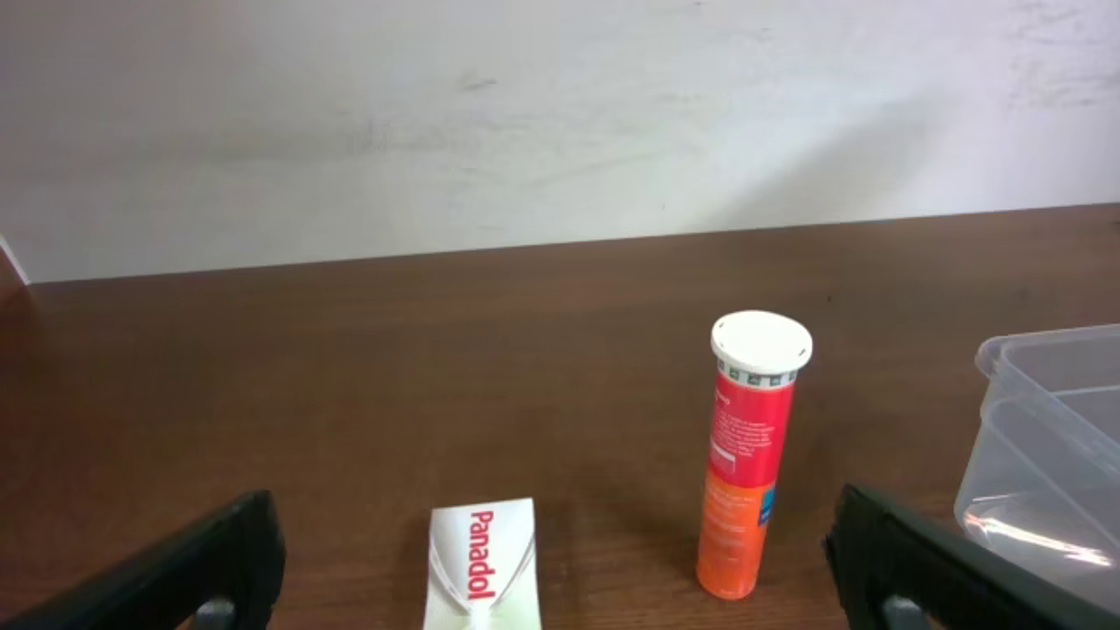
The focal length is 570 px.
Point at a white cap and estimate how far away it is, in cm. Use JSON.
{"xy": [760, 342], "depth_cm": 20.0}
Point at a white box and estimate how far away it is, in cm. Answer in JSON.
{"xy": [483, 534], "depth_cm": 26.2}
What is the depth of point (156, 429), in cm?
38.9
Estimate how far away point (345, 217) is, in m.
0.599
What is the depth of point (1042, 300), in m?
0.470
